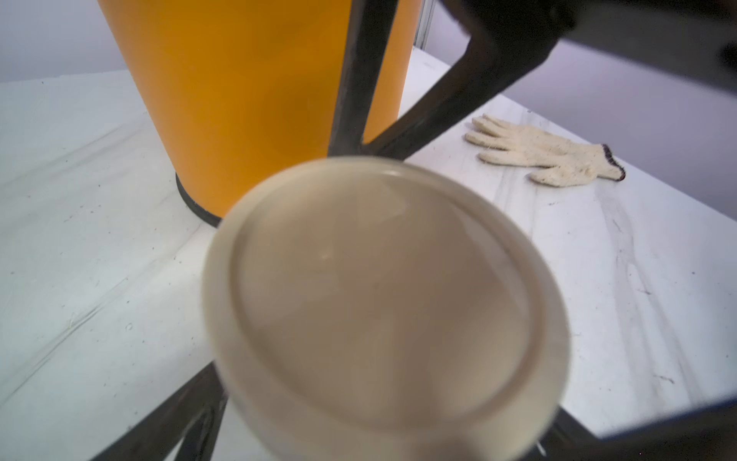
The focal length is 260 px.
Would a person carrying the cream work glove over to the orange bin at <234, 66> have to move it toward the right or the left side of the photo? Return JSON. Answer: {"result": "left"}
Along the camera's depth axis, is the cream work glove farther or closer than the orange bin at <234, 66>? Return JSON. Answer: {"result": "farther"}
